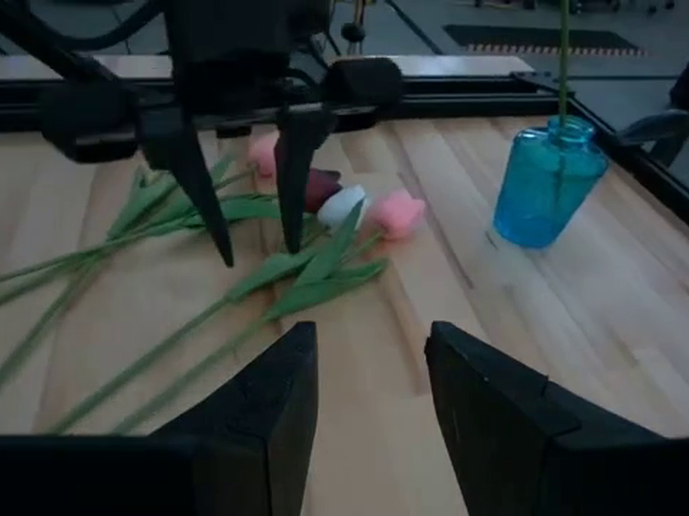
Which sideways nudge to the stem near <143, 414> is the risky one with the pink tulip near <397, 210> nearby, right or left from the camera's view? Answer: Right.
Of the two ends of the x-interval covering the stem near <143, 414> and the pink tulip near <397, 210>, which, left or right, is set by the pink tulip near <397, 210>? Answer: Right.
